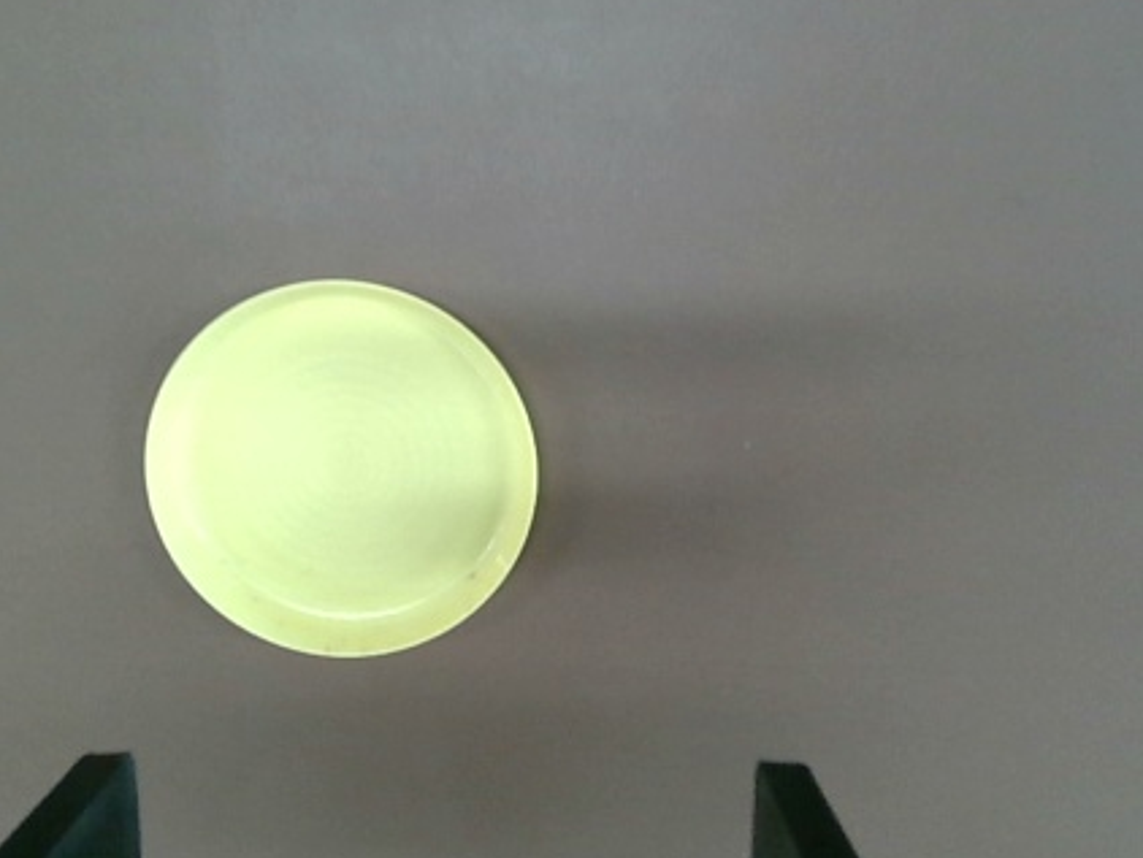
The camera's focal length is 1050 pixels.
Edge to edge, how wide is the yellow plate near [339, 445] (cm)? Round it. Say it as you would aloud.
eighteen centimetres
Checking: how far is the yellow plate near [339, 445] from my camera right now (cm)? Round it. Say it as you would aloud.
fifty-one centimetres
